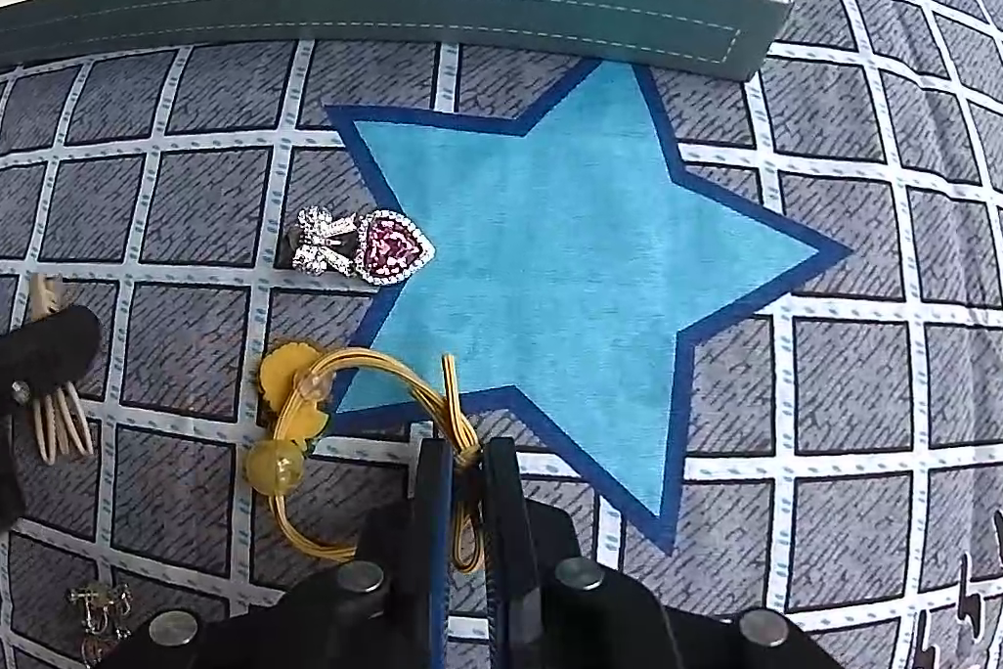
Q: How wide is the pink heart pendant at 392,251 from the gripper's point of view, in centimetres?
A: about 1.6 cm
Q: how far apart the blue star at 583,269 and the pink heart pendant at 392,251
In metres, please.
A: about 0.039 m
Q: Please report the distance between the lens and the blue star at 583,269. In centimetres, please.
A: about 12.3 cm
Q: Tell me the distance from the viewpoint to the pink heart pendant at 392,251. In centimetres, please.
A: about 12.2 cm
